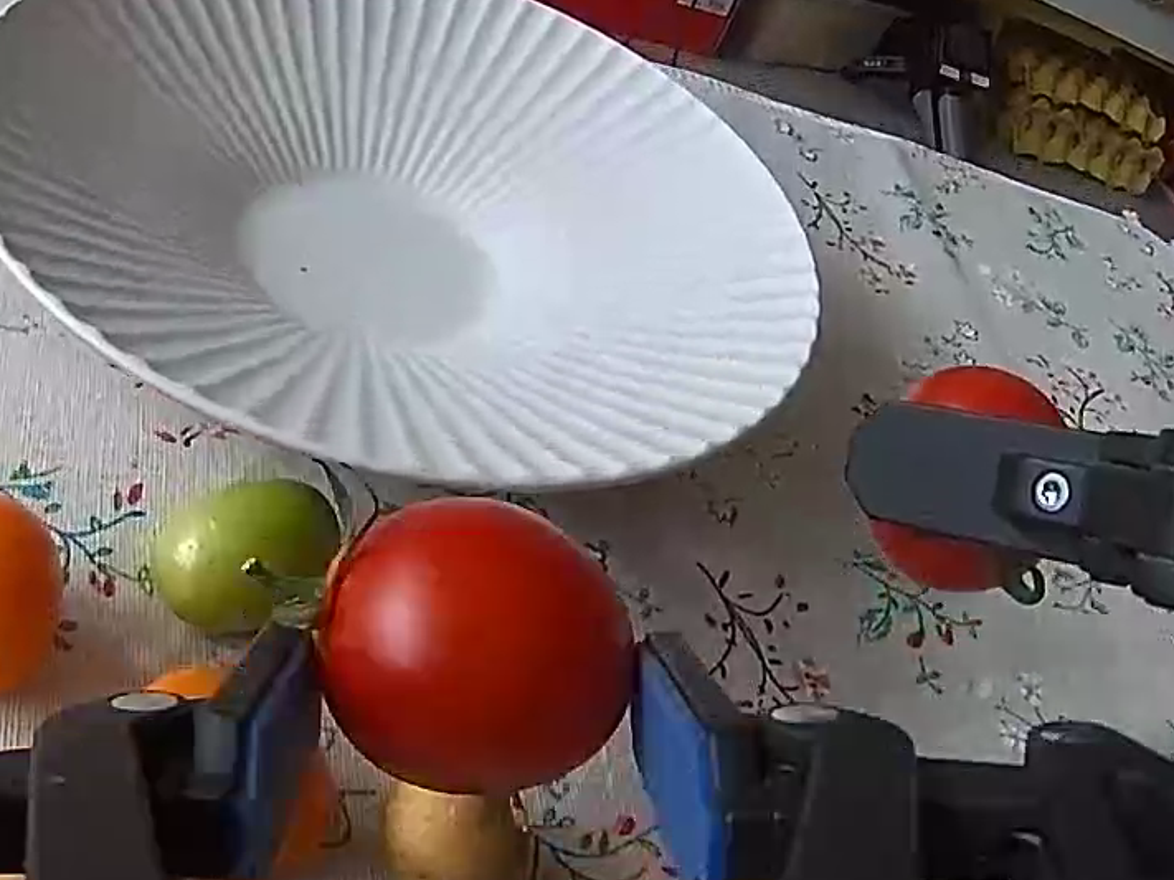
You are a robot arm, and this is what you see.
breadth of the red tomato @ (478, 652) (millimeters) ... 36
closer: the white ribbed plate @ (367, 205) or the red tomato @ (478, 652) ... red tomato
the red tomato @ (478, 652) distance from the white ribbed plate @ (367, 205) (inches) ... 8
